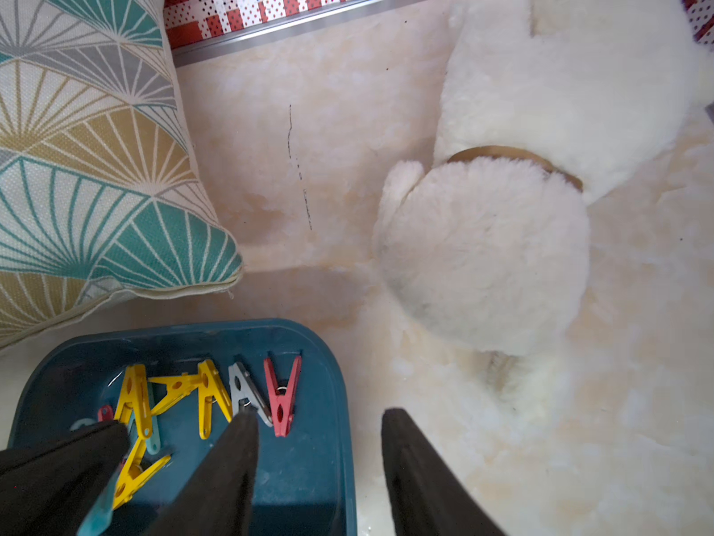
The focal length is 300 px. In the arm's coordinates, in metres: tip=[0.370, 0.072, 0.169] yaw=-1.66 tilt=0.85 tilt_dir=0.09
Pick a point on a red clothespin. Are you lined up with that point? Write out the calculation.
Red clothespin: pixel (282, 403)
Spot straight below the gripper: (346, 413)
Offset right in the image ~ -0.057 m
Offset up in the image ~ 0.002 m
Image right, in the arm's axes = (cos(yaw), sin(yaw)) = (cos(-1.66), sin(-1.66)) = (-0.089, -0.996)
Image up, in the arm's axes = (-sin(yaw), cos(yaw)) = (0.996, -0.089)
Move = offset right * image right + offset up * image up = -0.057 * (-0.089, -0.996) + 0.002 * (0.996, -0.089) = (0.007, 0.057) m
New position = tip + move = (0.370, 0.072) + (0.007, 0.057) = (0.377, 0.129) m
Distance to move = sqrt(0.007**2 + 0.057**2) = 0.057 m
Lined up (within 0.02 m)? 0.057 >= 0.02, so no
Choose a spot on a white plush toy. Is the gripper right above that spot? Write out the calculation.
White plush toy: pixel (576, 82)
Spot straight below the gripper: (346, 413)
Offset right in the image ~ 0.138 m
Offset up in the image ~ 0.165 m
Image right, in the arm's axes = (cos(yaw), sin(yaw)) = (cos(-1.66), sin(-1.66)) = (-0.089, -0.996)
Image up, in the arm's axes = (-sin(yaw), cos(yaw)) = (0.996, -0.089)
Move = offset right * image right + offset up * image up = 0.138 * (-0.089, -0.996) + 0.165 * (0.996, -0.089) = (0.152, -0.152) m
New position = tip + move = (0.370, 0.072) + (0.152, -0.152) = (0.522, -0.080) m
Distance to move = sqrt(0.152**2 + (-0.152)**2) = 0.215 m
Lined up (within 0.02 m)? 0.215 >= 0.02, so no
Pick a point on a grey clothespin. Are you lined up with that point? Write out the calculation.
Grey clothespin: pixel (243, 389)
Spot straight below the gripper: (346, 413)
Offset right in the image ~ -0.090 m
Offset up in the image ~ 0.011 m
Image right, in the arm's axes = (cos(yaw), sin(yaw)) = (cos(-1.66), sin(-1.66)) = (-0.089, -0.996)
Image up, in the arm's axes = (-sin(yaw), cos(yaw)) = (0.996, -0.089)
Move = offset right * image right + offset up * image up = -0.090 * (-0.089, -0.996) + 0.011 * (0.996, -0.089) = (0.019, 0.089) m
New position = tip + move = (0.370, 0.072) + (0.019, 0.089) = (0.389, 0.161) m
Distance to move = sqrt(0.019**2 + 0.089**2) = 0.091 m
Lined up (within 0.02 m)? 0.091 >= 0.02, so no
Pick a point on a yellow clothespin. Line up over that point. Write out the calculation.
Yellow clothespin: pixel (133, 479)
Spot straight below the gripper: (346, 413)
Offset right in the image ~ -0.181 m
Offset up in the image ~ -0.053 m
Image right, in the arm's axes = (cos(yaw), sin(yaw)) = (cos(-1.66), sin(-1.66)) = (-0.089, -0.996)
Image up, in the arm's axes = (-sin(yaw), cos(yaw)) = (0.996, -0.089)
Move = offset right * image right + offset up * image up = -0.181 * (-0.089, -0.996) + (-0.053) * (0.996, -0.089) = (-0.037, 0.185) m
New position = tip + move = (0.370, 0.072) + (-0.037, 0.185) = (0.333, 0.257) m
Distance to move = sqrt((-0.037)**2 + 0.185**2) = 0.189 m
Lined up already (within 0.02 m)? 0.189 >= 0.02, so no
